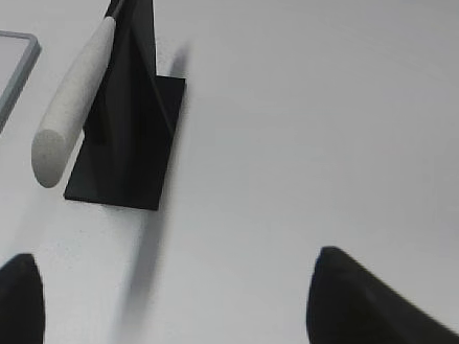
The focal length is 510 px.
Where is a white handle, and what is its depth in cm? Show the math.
Pixel: (58, 134)
Edges: (56, 93), (90, 107)
Size in the image = √((90 - 56)² + (107 - 93)²) = 37 px
Real size ≈ 2.1 cm
Depth = focal length · real size / size in the image = 510 · 2.1 / 37 = 28.9 cm
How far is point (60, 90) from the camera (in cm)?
29.2
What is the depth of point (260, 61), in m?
0.536
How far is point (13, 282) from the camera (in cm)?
9.9
